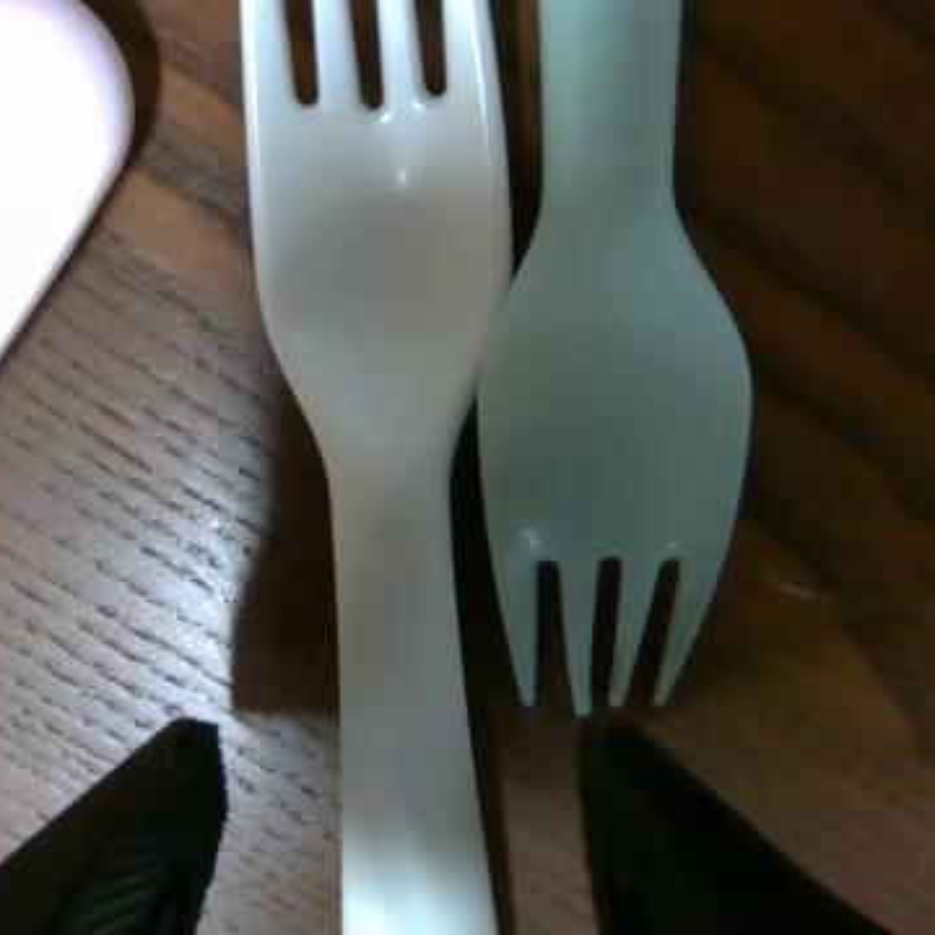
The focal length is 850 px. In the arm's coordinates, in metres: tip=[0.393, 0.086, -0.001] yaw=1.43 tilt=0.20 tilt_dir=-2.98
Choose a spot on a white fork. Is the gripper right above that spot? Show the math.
White fork: at (380, 209)
Where the gripper would land: (385, 745)
Error right in the image: about 0.000 m
Error up in the image: about 0.061 m
Image right, in the arm's axes = (cos(yaw), sin(yaw)) = (cos(1.43), sin(1.43)) = (0.140, 0.990)
Image up, in the arm's axes = (-sin(yaw), cos(yaw)) = (-0.990, 0.140)
Move = error right * image right + error up * image up = 0.000 * (0.140, 0.990) + 0.061 * (-0.990, 0.140) = (-0.060, 0.009) m
Target = tip + move = (0.393, 0.086) + (-0.060, 0.009) = (0.333, 0.095) m
Distance to move = sqrt((-0.060)^2 + 0.009^2) = 0.061 m
Lined up (within 0.02 m)? 0.061 >= 0.02, so no
